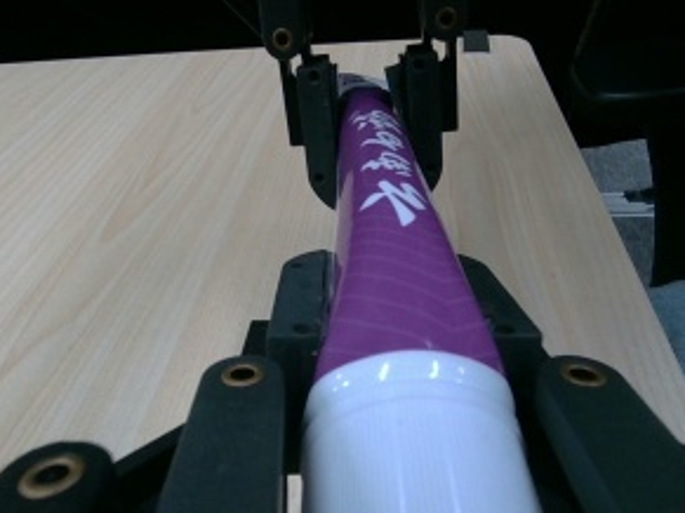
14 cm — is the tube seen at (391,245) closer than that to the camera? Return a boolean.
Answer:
True
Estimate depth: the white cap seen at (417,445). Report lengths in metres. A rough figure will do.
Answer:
Around 0.06 m.
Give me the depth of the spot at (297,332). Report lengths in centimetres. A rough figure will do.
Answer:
Around 8 cm.
